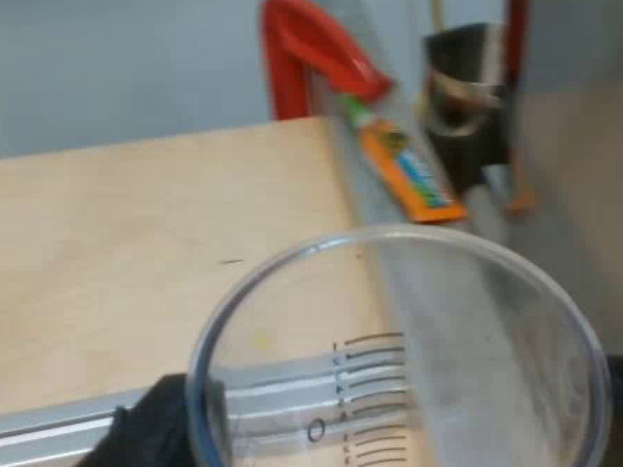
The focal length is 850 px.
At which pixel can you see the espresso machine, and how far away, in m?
[608, 129], 0.261 m

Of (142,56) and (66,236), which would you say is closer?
(66,236)

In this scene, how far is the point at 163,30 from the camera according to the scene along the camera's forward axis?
109.2 centimetres

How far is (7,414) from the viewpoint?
375mm

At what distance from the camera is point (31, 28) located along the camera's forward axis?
106.9 cm

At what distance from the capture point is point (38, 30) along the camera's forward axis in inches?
42.19

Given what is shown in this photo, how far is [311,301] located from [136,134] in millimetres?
1081

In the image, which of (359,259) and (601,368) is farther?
(359,259)

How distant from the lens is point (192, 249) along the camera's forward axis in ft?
1.62

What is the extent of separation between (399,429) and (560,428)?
3.9 centimetres

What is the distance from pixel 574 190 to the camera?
0.973 feet

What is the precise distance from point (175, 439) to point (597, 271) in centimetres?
21.2

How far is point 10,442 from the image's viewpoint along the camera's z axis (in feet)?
1.19

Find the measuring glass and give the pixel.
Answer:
[398, 353]

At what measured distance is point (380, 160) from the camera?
17.50 inches

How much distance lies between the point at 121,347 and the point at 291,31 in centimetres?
23.1

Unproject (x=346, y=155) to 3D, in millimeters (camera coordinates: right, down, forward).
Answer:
(19, -43, 472)

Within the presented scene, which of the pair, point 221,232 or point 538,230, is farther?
point 221,232

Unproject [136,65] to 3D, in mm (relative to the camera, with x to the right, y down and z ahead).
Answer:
(-223, -216, 1115)
